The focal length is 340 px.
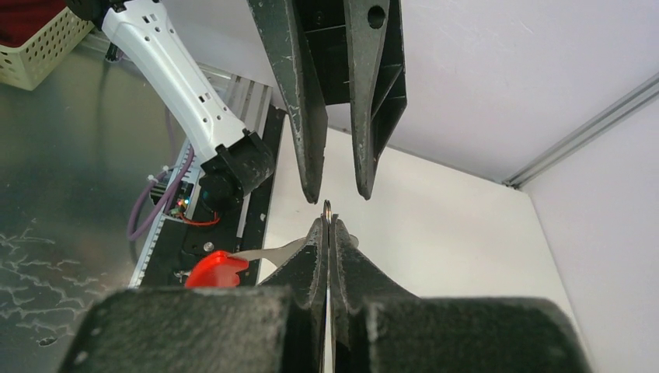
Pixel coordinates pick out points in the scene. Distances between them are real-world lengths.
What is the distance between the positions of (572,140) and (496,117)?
0.212 m

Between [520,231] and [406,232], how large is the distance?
0.345m

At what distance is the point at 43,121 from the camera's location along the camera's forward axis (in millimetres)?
499

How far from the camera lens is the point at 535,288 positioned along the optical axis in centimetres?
73.0

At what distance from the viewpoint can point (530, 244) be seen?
808 mm

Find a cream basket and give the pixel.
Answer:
(31, 35)

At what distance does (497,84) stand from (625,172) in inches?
13.09

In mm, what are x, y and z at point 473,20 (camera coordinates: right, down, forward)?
(259, -304, 609)

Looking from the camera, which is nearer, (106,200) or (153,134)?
(106,200)

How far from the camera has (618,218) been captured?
27.69 inches

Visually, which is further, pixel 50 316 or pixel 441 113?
pixel 441 113

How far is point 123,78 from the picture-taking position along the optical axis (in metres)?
0.600

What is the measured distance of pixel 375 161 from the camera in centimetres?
16.7

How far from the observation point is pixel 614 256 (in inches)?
27.31

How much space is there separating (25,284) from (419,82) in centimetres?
72.5

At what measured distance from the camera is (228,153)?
0.420 metres

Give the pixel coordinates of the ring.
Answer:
(328, 208)

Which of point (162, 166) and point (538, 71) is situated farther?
point (538, 71)

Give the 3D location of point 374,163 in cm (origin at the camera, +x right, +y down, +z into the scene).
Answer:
(2.0, -1.1, 16.2)
